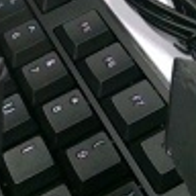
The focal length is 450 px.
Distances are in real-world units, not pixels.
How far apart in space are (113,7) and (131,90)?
63mm

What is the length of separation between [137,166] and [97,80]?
1.30 inches

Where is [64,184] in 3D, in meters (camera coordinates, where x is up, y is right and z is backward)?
(-0.027, -0.011, -0.143)

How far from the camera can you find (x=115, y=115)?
0.499 feet

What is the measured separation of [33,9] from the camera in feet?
0.603

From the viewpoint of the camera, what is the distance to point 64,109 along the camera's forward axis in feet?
0.503

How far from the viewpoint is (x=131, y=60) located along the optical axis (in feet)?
0.527

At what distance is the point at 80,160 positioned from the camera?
0.144 m

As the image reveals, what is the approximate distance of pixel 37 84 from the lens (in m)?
0.159

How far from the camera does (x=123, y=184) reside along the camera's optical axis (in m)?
0.141

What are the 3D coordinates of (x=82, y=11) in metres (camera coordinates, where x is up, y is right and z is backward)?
(0.035, -0.007, -0.180)

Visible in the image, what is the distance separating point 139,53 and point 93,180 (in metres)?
0.050

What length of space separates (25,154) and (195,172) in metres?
0.072

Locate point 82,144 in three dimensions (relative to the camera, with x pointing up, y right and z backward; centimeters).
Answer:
(-1.5, -0.5, -14.7)

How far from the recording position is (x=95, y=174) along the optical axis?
14.1cm

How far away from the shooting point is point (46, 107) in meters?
0.155
